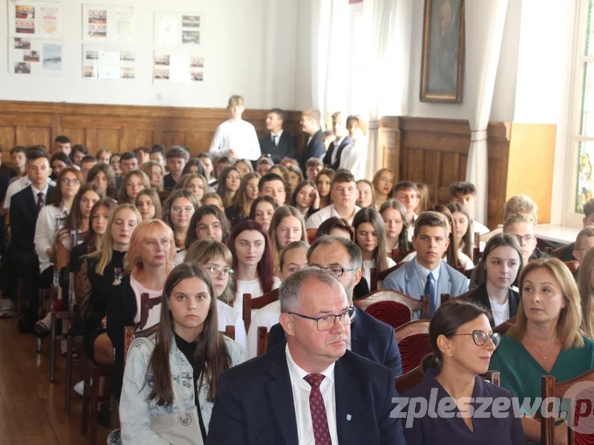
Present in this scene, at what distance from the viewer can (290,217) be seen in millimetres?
5570

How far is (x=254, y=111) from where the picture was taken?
47.1ft

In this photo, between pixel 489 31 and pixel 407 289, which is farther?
pixel 489 31

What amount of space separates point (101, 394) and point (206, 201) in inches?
91.8

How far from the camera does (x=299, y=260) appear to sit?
4555 mm

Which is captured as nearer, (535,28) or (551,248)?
(551,248)

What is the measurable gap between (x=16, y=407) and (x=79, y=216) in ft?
5.49

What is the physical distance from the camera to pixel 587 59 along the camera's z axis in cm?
819

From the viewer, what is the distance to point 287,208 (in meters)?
5.66

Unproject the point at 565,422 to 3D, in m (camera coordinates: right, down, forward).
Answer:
(1.00, 0.75, 3.19)

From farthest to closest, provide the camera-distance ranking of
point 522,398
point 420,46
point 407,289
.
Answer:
1. point 420,46
2. point 407,289
3. point 522,398

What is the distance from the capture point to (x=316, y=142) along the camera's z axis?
1194cm

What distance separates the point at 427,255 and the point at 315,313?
276 cm

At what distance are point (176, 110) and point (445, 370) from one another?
1142 centimetres

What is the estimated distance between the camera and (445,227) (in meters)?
5.27

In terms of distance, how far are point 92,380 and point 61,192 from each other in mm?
3092

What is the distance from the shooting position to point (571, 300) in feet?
12.3

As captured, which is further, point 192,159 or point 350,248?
point 192,159

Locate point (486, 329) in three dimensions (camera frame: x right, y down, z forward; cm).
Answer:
(67, 38, 301)

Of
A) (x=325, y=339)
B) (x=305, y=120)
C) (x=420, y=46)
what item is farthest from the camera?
(x=305, y=120)

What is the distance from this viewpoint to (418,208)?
8.01 m

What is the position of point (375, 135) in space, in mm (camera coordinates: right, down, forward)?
(1000, -1118, 10877)

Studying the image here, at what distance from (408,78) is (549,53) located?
244 centimetres
